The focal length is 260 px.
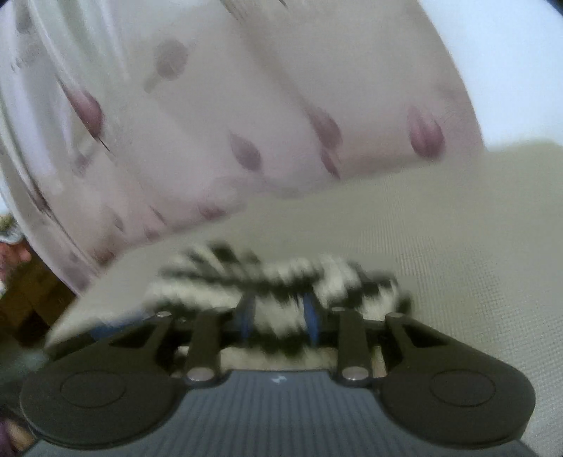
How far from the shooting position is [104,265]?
781mm

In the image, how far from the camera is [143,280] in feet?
1.60

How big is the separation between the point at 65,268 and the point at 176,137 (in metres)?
1.02

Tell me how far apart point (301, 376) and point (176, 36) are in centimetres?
49.5

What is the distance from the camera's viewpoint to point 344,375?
0.180 ft

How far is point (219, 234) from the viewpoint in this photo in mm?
485

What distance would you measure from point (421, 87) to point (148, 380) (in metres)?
0.41

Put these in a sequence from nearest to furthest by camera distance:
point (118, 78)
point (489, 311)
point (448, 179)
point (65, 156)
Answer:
point (489, 311)
point (448, 179)
point (118, 78)
point (65, 156)

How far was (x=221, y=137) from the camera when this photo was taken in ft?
1.43

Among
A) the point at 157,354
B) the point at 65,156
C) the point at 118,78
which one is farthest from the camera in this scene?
the point at 65,156

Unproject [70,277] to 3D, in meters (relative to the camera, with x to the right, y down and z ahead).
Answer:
(-1.025, 0.197, 0.941)

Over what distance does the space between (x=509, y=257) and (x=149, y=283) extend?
0.55 metres

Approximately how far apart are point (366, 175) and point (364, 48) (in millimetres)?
197

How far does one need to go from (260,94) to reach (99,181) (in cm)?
54.4

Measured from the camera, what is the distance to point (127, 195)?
603 millimetres

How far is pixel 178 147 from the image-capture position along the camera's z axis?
0.46m

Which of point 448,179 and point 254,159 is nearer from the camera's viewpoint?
point 448,179

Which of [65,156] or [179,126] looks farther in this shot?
[65,156]

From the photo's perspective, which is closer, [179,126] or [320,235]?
[320,235]

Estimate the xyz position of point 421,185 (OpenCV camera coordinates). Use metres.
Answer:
(0.184, -0.069, 0.316)

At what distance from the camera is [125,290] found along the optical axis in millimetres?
496

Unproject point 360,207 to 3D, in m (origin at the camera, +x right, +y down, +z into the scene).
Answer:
(0.101, -0.038, 0.340)

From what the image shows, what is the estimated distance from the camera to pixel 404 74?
0.28 meters
